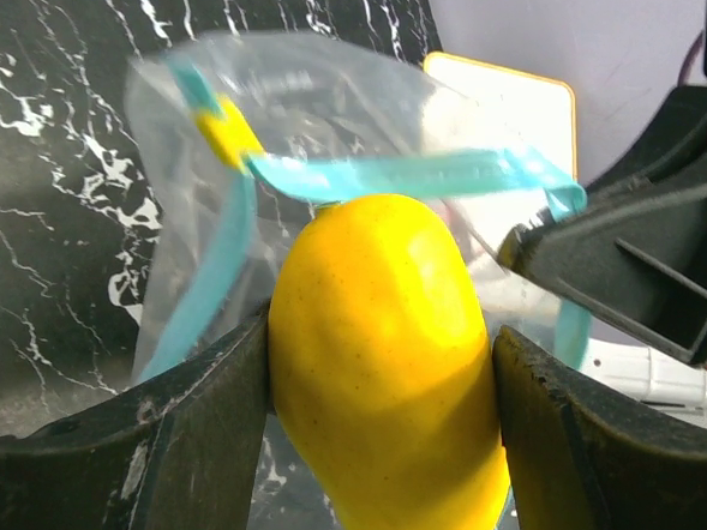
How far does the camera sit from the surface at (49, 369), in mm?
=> Around 307 mm.
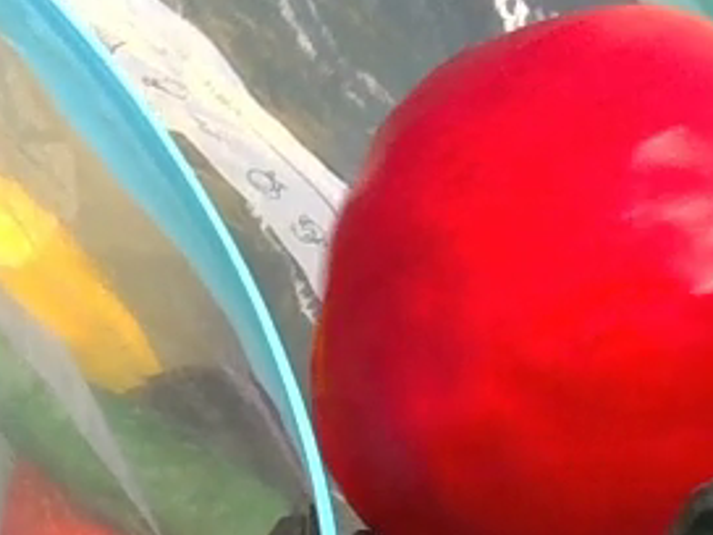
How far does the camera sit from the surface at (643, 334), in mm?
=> Around 118 mm.
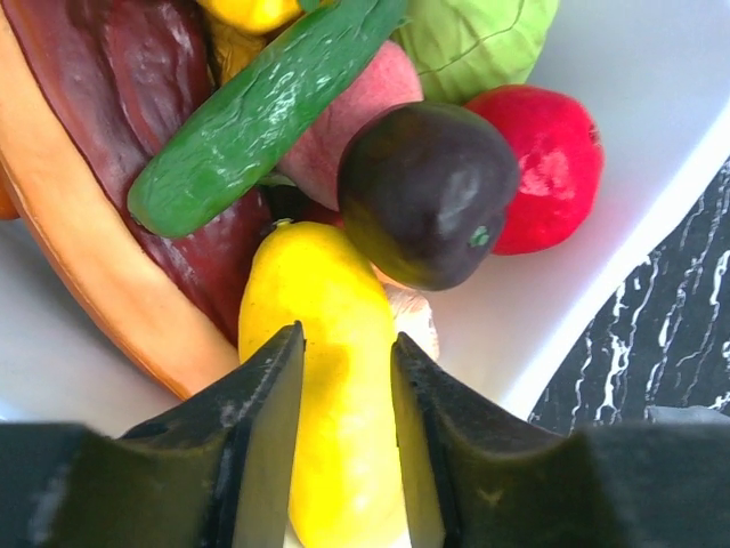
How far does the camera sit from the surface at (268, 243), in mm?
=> Around 183 mm.
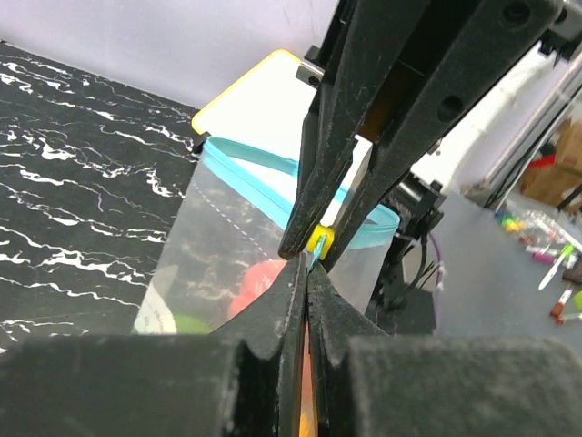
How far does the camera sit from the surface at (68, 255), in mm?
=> Around 442 mm.
